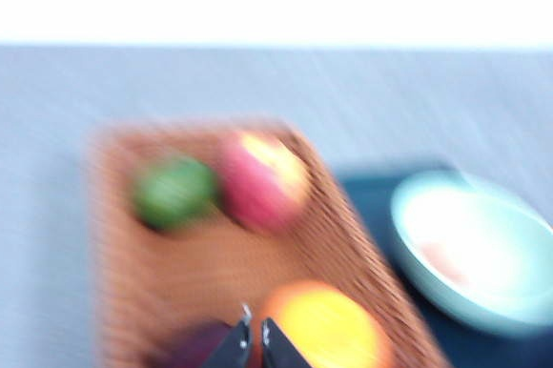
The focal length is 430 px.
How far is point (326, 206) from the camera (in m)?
0.377
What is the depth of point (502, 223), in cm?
40.6
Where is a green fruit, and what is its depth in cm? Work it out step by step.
Pixel: (174, 191)
Endpoints: (134, 207), (215, 176)
Size in pixels = √((215 - 134)² + (207 - 176)²) = 87 px
Real size ≈ 7.2 cm
Distance from the camera = focal length × real size / size in pixels = 430 × 7.2 / 87 = 35.6 cm
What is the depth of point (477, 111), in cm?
64.1
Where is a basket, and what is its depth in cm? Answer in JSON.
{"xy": [219, 258], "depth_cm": 37.0}
